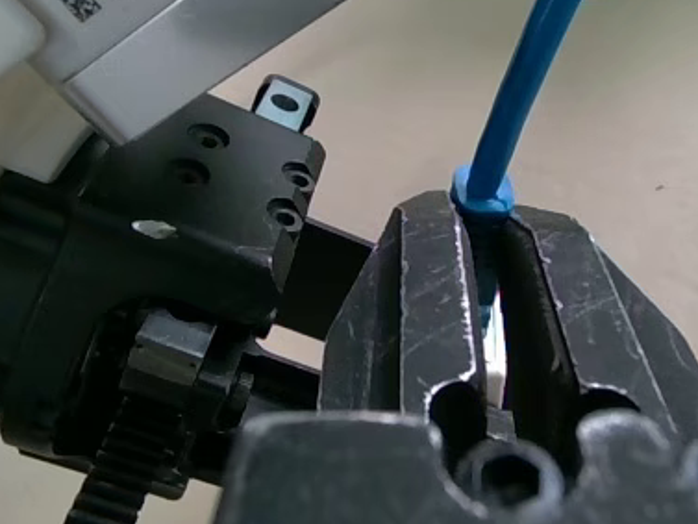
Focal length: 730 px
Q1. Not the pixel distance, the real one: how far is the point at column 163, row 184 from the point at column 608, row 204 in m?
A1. 0.094

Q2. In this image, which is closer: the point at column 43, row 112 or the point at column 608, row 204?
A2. point at column 43, row 112

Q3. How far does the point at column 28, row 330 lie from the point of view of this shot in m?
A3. 0.105

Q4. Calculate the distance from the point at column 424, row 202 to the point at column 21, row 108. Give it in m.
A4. 0.052

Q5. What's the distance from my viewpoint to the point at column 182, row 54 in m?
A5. 0.084

